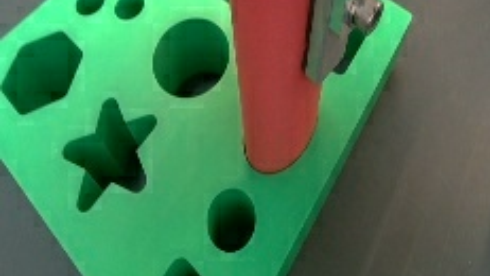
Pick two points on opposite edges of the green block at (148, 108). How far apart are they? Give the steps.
True size ≈ 23.2 cm
Edges: (18, 29), (317, 210)
Size in pixels = √((317 - 18)² + (210 - 29)²) = 350 px
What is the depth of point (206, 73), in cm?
27.8
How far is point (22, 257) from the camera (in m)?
0.219
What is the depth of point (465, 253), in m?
0.216
